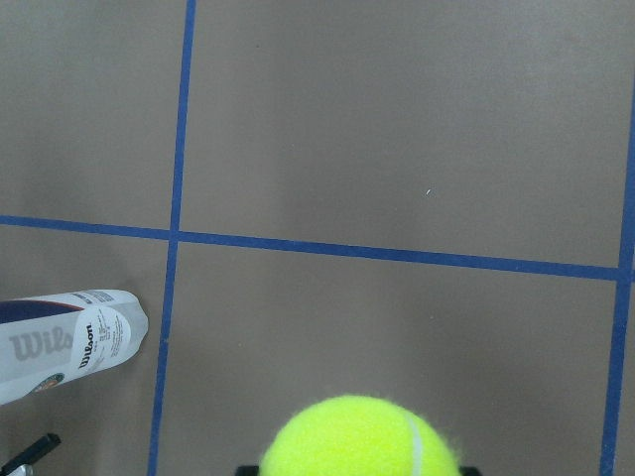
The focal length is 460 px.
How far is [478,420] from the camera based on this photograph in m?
0.38

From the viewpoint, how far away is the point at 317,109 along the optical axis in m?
0.42

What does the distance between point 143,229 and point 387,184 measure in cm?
24.6

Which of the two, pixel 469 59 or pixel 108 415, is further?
pixel 108 415

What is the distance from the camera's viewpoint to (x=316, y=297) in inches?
16.35

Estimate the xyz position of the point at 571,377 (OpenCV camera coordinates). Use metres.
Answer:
(0.202, 0.113, 0.365)

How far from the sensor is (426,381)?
0.39 metres

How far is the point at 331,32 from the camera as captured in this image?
0.42 metres

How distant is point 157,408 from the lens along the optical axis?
0.45 m

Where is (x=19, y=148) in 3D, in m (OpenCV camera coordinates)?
(-0.326, -0.096, 0.498)

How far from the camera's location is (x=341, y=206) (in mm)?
412

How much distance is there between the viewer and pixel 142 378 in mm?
456

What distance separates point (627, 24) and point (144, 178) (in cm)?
44.6

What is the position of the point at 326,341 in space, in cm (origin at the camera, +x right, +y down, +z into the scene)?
(0.8, 9.5, 41.2)

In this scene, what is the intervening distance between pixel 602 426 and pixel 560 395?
0.04 meters

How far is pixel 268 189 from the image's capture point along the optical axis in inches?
16.87

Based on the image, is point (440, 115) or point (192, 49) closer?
point (440, 115)

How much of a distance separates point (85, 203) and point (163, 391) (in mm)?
208

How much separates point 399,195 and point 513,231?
0.322 feet

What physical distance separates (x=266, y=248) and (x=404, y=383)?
0.17 metres

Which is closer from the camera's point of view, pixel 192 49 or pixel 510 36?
pixel 510 36
